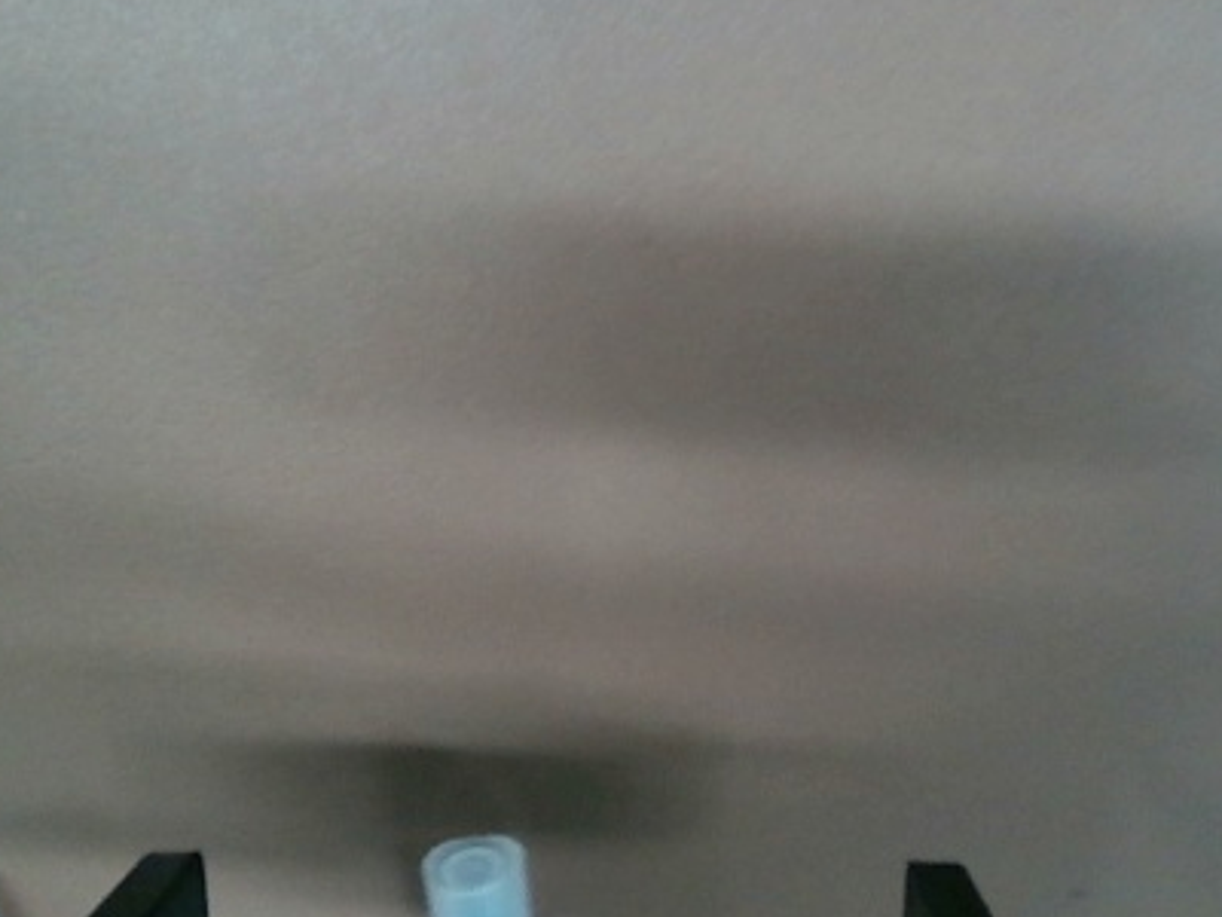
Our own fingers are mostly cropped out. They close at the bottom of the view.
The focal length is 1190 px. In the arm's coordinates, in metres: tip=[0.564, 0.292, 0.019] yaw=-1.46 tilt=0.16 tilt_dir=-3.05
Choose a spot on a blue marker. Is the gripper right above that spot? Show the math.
Blue marker: at (478, 878)
Where the gripper would land: (575, 797)
Offset right in the image ≈ -0.016 m
Offset up in the image ≈ -0.013 m
Image right, in the arm's axes = (cos(yaw), sin(yaw)) = (cos(-1.46), sin(-1.46)) = (0.111, -0.994)
Image up, in the arm's axes = (-sin(yaw), cos(yaw)) = (0.994, 0.111)
Move = offset right * image right + offset up * image up = -0.016 * (0.111, -0.994) + (-0.013) * (0.994, 0.111) = (-0.015, 0.014) m
New position = tip + move = (0.564, 0.292) + (-0.015, 0.014) = (0.549, 0.306) m
Length of the move = sqrt((-0.015)^2 + 0.014^2) = 0.021 m
Lined up (within 0.02 m)? 0.021 >= 0.02, so no
